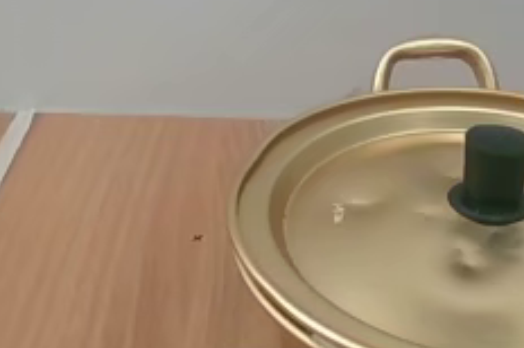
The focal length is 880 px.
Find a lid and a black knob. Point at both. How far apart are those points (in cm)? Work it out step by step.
Lid: at (450, 238), depth ≈ 26.9 cm
Black knob: at (491, 197), depth ≈ 27.3 cm
Gap in the image plane ≈ 1.8 cm
Depth gap = 27.3 − 26.9 = 0.4 cm
Straight-line distance = √(gap in the image plane² + depth gap²) = √(1.8² + 0.4²) = 1.8 cm
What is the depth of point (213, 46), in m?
0.468
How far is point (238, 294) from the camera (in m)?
0.358
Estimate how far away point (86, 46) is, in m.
0.464
